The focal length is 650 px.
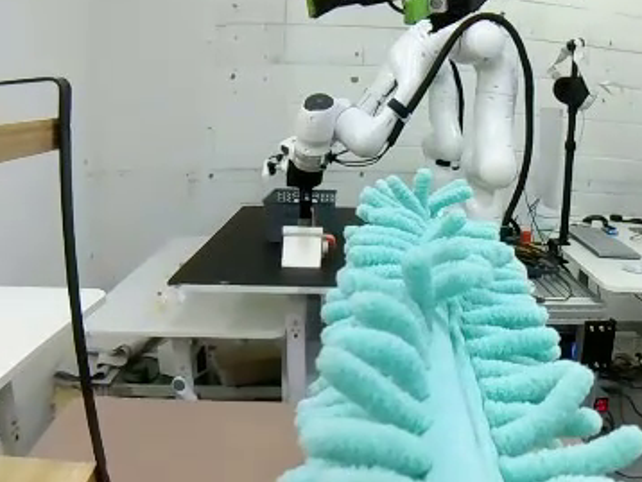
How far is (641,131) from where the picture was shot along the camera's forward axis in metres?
3.121

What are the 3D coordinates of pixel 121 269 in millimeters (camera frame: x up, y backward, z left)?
(-135, -3279, 1044)

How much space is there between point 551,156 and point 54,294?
198.8cm

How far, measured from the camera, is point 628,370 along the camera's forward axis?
9.299ft

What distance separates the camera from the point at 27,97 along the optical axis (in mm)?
2401

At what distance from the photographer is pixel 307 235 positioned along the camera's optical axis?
1706 mm

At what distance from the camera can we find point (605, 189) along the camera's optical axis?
3181 mm

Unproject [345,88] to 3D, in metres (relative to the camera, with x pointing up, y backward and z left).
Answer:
(0.742, -3.103, -0.107)

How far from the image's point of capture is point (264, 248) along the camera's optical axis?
188.1 centimetres

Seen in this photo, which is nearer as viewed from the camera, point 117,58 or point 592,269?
point 592,269

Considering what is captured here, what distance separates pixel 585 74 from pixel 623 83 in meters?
0.222

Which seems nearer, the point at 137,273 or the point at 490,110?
the point at 490,110

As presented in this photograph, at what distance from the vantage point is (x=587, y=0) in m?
2.994

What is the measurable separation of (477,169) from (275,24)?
1818 mm

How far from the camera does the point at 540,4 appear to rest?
3003mm

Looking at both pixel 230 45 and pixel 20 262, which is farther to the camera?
pixel 230 45

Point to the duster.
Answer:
[443, 432]

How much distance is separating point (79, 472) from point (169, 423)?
38.4cm
